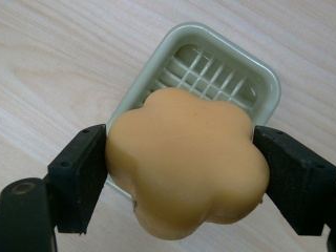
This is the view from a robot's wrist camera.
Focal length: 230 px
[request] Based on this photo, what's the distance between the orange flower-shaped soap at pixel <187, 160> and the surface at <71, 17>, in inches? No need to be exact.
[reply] Roughly 7 in.
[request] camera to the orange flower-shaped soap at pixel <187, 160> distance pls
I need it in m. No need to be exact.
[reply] Roughly 0.07 m.
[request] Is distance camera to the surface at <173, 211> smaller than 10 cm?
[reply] Yes.
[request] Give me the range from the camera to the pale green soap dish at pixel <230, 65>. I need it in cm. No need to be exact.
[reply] Roughly 16 cm.
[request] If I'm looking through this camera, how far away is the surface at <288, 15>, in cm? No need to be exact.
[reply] Roughly 18 cm.
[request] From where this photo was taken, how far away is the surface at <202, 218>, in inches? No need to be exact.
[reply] Roughly 3 in.
